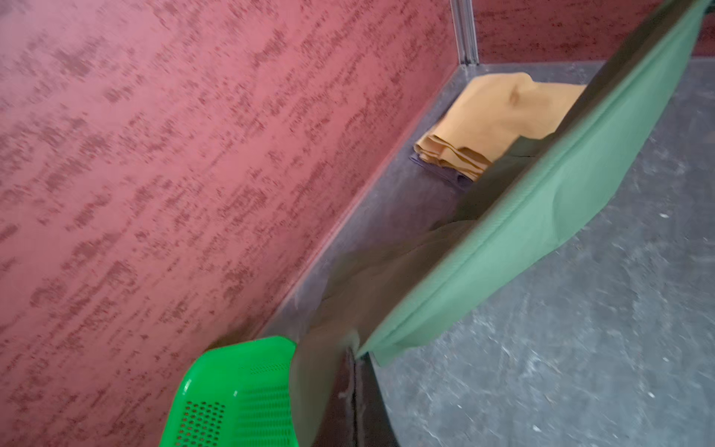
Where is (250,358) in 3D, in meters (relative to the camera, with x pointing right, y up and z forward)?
(-0.173, -0.211, 0.415)

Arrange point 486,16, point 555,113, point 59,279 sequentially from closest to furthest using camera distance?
point 59,279
point 555,113
point 486,16

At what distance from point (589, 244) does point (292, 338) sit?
49.8 cm

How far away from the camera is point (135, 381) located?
0.420 m

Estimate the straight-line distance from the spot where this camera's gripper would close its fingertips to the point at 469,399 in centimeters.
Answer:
31.3

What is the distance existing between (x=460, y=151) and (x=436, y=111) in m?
0.219

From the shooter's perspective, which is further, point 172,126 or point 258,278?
point 258,278

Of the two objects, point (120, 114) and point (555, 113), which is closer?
point (120, 114)

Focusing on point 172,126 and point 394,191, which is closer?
point 172,126

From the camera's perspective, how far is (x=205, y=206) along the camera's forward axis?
393mm

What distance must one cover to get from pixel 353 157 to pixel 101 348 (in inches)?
20.48

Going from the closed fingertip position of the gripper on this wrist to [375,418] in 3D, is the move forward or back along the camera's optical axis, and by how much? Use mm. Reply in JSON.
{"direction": "back", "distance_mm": 31}

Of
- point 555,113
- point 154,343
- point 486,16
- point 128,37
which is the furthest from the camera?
point 486,16

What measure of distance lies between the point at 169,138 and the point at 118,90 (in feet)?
0.211

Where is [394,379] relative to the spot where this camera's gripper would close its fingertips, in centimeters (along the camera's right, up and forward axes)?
(5.8, -16.7, 27.5)

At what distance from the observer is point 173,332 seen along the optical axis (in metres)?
0.433

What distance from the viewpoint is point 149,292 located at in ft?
1.264

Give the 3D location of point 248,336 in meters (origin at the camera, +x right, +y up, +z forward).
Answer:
(-0.230, -0.234, 0.545)

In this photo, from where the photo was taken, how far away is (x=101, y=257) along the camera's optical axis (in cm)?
33.1

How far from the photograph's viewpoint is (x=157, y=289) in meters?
0.390

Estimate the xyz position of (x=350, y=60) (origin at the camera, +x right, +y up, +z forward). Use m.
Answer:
(-0.008, 0.282, 0.470)

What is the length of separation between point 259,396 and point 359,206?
0.398 metres

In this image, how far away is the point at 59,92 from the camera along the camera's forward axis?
26.1 centimetres

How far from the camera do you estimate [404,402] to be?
351 mm

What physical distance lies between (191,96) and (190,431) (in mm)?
486

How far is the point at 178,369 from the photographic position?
464 mm

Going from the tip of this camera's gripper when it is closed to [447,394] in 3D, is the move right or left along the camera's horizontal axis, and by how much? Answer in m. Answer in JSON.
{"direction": "right", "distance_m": 0.123}
